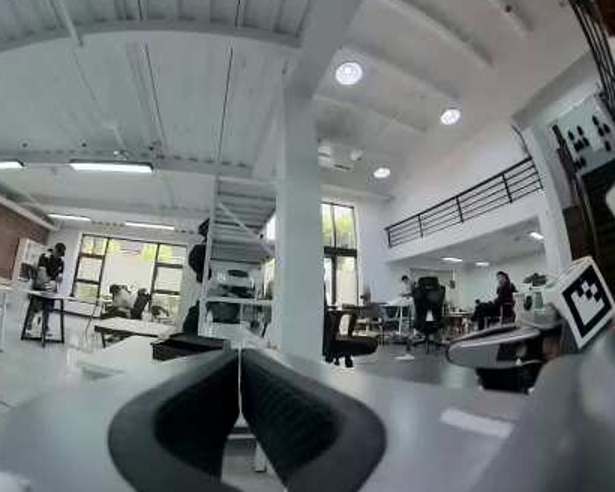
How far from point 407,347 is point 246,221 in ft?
11.619

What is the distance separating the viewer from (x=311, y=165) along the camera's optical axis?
1573 millimetres

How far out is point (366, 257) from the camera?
6.029m

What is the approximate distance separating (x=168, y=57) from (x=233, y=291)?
213.1cm

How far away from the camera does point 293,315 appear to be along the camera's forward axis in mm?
1262

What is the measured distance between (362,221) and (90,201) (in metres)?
6.766

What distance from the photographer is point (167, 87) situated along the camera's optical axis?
5.451ft

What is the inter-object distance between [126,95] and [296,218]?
88.45 inches

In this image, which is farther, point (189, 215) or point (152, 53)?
point (189, 215)

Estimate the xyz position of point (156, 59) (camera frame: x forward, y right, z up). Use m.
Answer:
(1.341, -1.210, 1.702)

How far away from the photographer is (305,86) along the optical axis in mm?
1726

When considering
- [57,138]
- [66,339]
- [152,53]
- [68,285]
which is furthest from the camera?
[68,285]

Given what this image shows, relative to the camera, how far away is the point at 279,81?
1.865 meters

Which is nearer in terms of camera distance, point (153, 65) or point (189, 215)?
point (153, 65)

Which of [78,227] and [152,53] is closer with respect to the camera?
[152,53]

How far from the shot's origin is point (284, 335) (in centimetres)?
121.3

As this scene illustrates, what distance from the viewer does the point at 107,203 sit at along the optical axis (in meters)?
3.634

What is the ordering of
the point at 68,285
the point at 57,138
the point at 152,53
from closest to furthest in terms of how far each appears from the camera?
the point at 152,53
the point at 57,138
the point at 68,285

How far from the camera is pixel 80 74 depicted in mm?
1116

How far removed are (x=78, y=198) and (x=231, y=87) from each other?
15.071 feet

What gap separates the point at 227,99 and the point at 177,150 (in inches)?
46.66

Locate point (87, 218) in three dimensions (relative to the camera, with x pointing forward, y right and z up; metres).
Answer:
(3.401, -4.708, 0.613)

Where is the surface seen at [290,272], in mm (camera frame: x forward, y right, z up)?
(1315, -96, -152)
